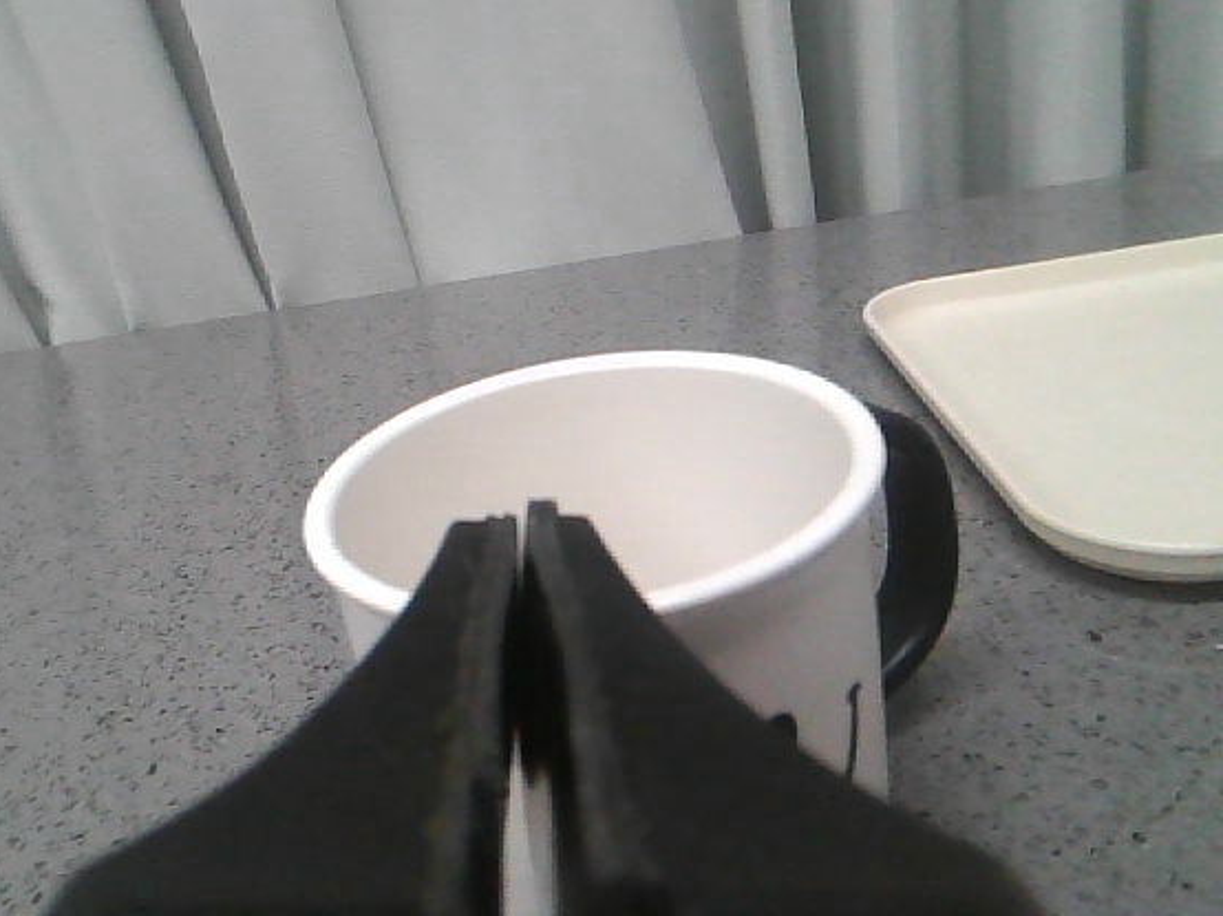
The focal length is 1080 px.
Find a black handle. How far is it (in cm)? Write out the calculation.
Position in the image: (921, 572)
Edges: (910, 420), (921, 661)
Size in the image = √((921 - 910)² + (661 - 420)²) = 241 px
True size ≈ 5.0 cm
Distance from the camera = focal length × true size / size in the image = 1080 × 5.0 / 241 = 22.4 cm
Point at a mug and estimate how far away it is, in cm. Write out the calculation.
Position in the image: (729, 473)
Edges: (347, 449), (948, 611)
Size in the image = √((948 - 347)² + (611 - 449)²) = 622 px
True size ≈ 12.7 cm
Distance from the camera = focal length × true size / size in the image = 1080 × 12.7 / 622 = 22.1 cm
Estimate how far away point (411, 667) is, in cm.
8.4
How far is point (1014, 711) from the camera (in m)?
0.232
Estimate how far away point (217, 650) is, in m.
0.308
